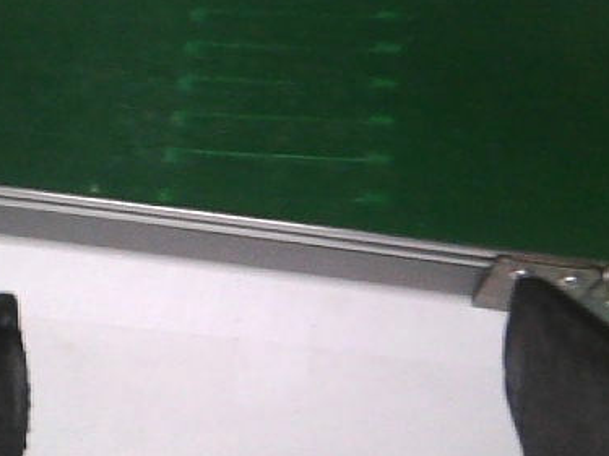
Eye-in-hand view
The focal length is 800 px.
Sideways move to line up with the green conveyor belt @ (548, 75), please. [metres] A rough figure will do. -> 0.10 m right
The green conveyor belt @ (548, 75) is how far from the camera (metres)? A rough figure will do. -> approximately 0.29 m
